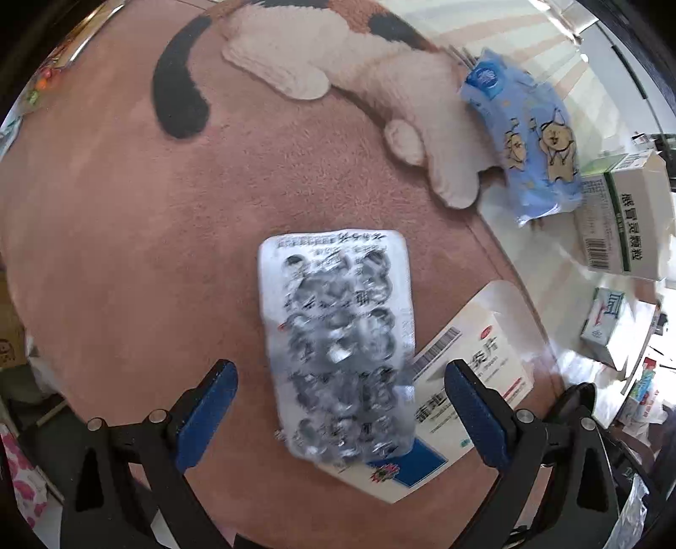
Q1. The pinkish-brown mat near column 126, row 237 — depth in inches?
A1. 4.0 in.

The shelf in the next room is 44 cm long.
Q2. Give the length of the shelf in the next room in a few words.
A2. 44 cm

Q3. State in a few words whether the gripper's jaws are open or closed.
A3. Open

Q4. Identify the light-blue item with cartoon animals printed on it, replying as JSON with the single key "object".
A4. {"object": "soft plastic packet"}

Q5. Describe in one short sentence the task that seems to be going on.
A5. A gripper seems to be reaching for a blister pack lying on a mat.

